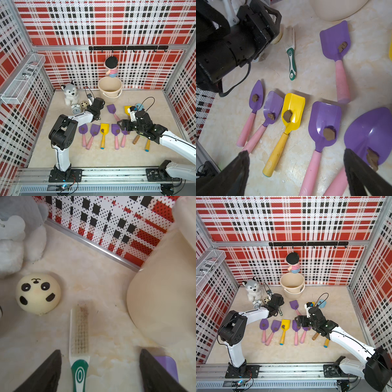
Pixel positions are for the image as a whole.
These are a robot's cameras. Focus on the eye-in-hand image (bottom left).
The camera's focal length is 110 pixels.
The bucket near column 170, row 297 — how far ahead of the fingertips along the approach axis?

~2.5 in

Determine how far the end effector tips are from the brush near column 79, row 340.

~4.3 in

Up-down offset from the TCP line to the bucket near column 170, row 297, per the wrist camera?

up: 0.7 in

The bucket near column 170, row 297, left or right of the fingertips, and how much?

right: 3.6 in

